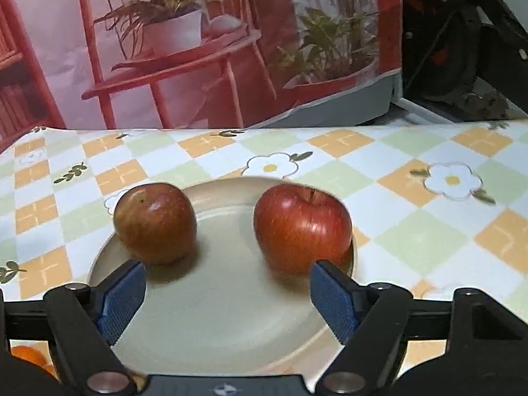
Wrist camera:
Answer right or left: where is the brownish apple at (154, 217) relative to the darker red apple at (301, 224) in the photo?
left
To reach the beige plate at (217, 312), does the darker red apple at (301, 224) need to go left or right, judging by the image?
left
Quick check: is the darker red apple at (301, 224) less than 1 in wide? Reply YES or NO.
NO.
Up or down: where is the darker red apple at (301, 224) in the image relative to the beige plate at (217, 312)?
up
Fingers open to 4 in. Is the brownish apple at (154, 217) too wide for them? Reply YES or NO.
NO.
